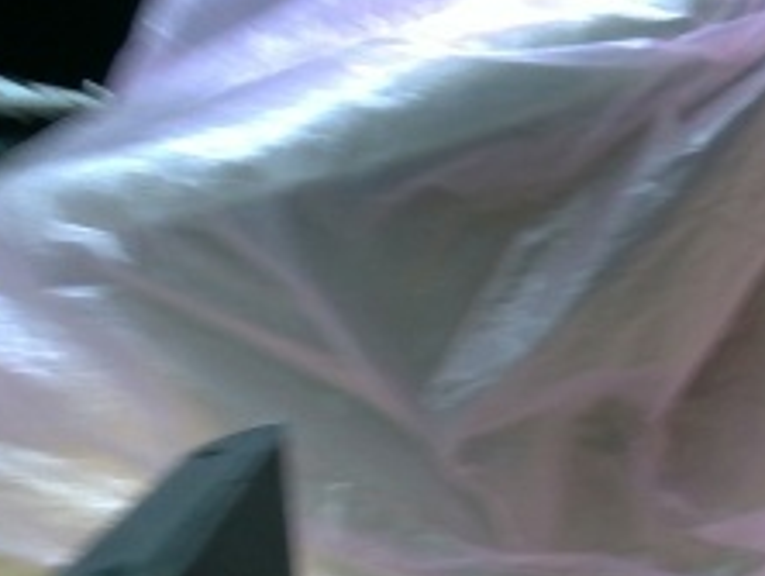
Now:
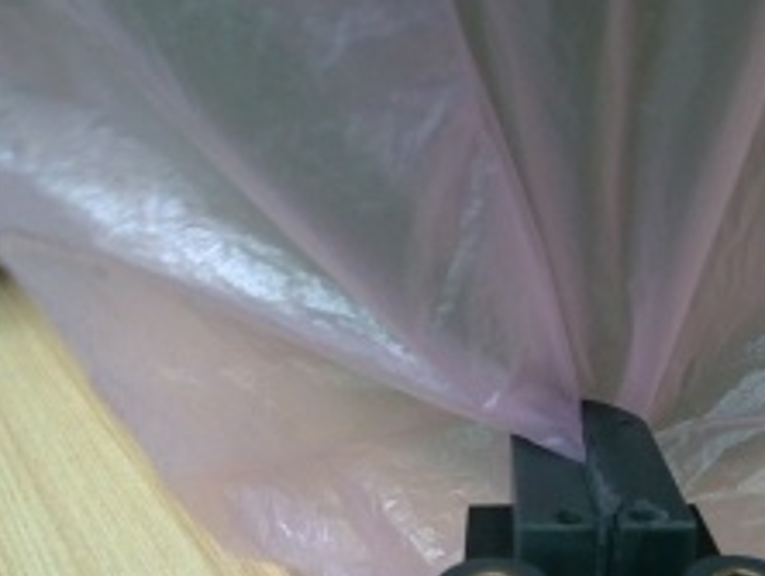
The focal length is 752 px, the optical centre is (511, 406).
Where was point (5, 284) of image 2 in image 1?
hidden
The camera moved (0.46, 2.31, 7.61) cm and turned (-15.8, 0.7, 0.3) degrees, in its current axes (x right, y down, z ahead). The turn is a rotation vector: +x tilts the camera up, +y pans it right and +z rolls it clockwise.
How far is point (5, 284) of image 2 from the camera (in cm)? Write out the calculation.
Match in image 1: hidden, so can't triangulate
Depth by eye ≈ 32.6 cm
